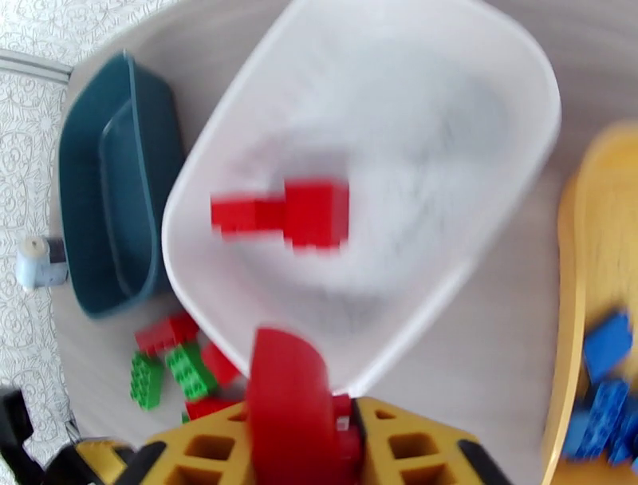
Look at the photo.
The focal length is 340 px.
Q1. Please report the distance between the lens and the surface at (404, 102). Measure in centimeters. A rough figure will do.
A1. Approximately 20 cm

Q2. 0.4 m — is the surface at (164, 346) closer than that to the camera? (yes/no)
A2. Yes

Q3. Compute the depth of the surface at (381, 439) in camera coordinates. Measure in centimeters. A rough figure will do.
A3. Approximately 6 cm

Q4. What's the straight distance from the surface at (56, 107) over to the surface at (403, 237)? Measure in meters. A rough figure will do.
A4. Approximately 0.65 m

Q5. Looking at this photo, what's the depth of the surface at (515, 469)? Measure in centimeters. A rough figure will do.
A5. Approximately 17 cm

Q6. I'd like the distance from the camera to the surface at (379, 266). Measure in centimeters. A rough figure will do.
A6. Approximately 21 cm

